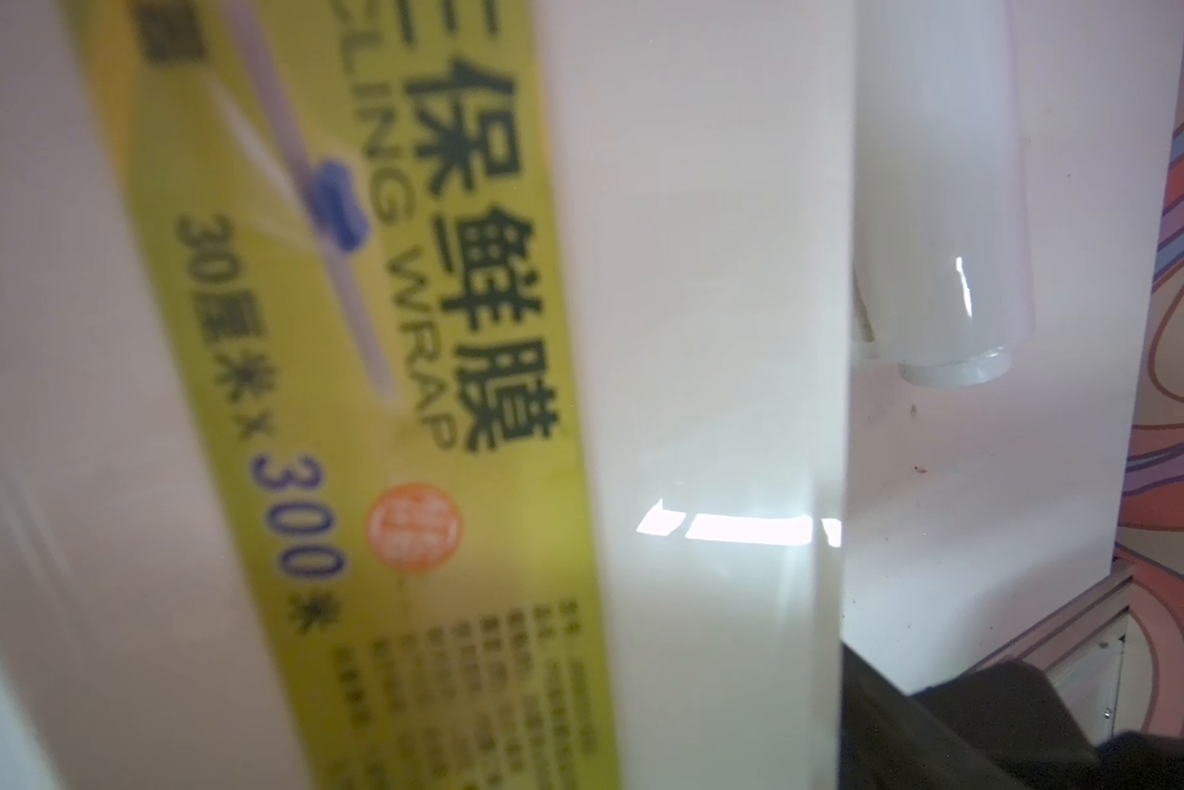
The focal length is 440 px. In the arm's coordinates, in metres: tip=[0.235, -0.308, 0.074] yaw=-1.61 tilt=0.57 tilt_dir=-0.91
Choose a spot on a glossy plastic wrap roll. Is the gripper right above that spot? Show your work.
Glossy plastic wrap roll: at (940, 190)
Going straight down, the gripper lands at: (478, 531)
Error right in the image ≈ 0.166 m
Error up in the image ≈ 0.110 m
Image right, in the arm's axes = (cos(yaw), sin(yaw)) = (cos(-1.61), sin(-1.61)) = (-0.039, -0.999)
Image up, in the arm's axes = (-sin(yaw), cos(yaw)) = (0.999, -0.039)
Move = error right × image right + error up × image up = 0.166 × (-0.039, -0.999) + 0.110 × (0.999, -0.039) = (0.103, -0.170) m
Goal = tip + move = (0.235, -0.308) + (0.103, -0.170) = (0.338, -0.478) m
Length of the move = √(0.103² + (-0.170)²) = 0.199 m
Lined up (within 0.02 m)? 0.199 ≥ 0.02, so no
